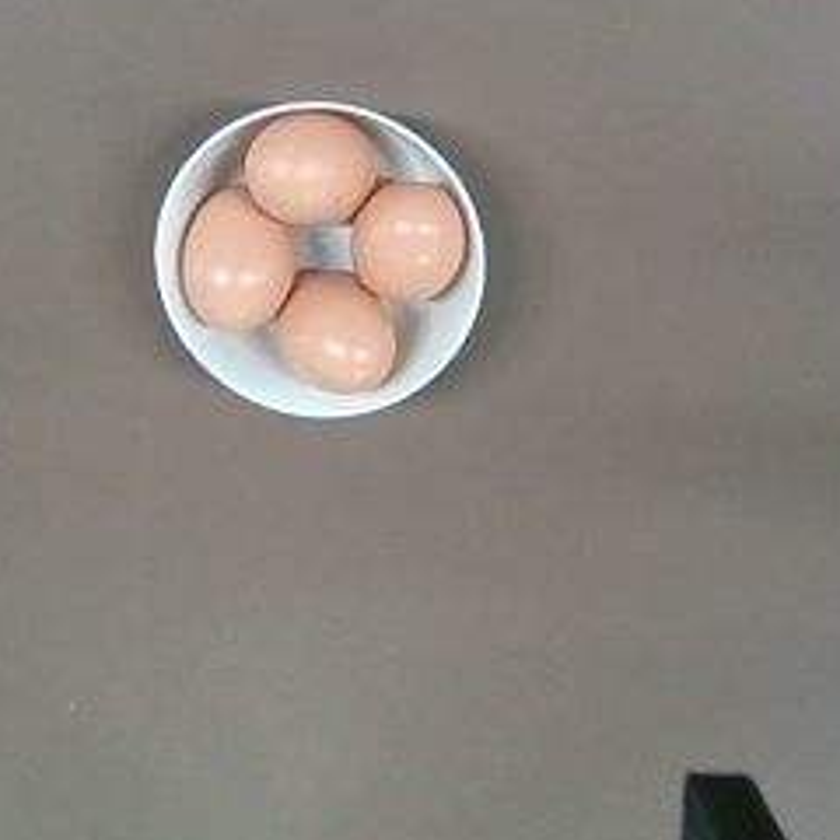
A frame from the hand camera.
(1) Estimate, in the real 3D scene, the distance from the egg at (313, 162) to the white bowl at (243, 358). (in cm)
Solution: 8.3 cm
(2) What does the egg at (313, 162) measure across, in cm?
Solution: 4.5 cm
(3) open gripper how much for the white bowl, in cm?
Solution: 11.9 cm
